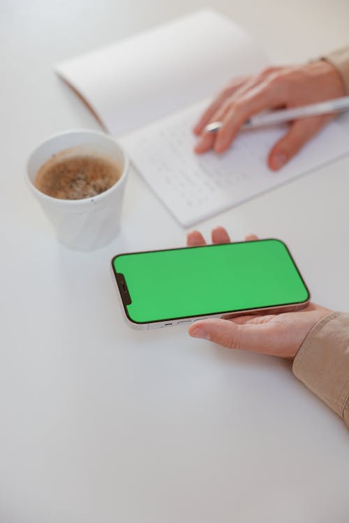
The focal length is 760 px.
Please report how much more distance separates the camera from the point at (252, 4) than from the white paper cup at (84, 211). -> 28.9 centimetres.
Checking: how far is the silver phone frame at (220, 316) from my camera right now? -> 57.4 centimetres.
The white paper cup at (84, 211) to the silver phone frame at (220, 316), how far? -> 13.5 centimetres.
